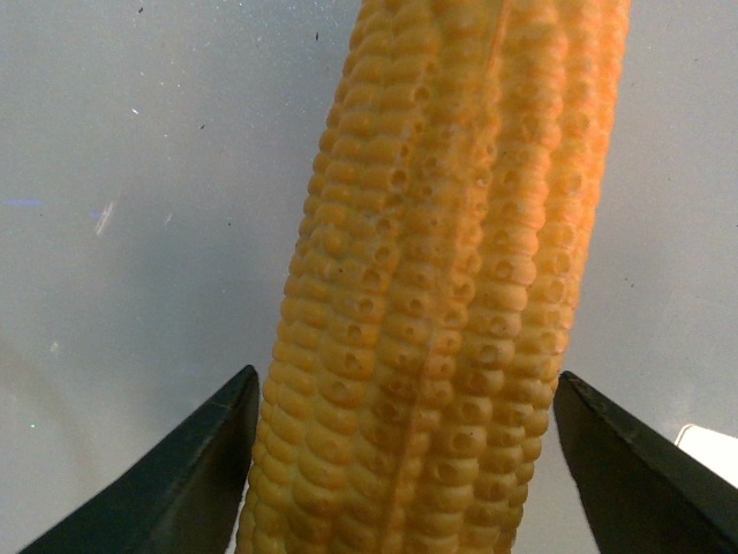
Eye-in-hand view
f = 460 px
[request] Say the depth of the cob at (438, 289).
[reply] 6.6cm
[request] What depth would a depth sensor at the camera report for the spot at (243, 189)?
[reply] 11.7cm
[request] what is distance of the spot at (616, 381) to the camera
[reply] 11.8cm
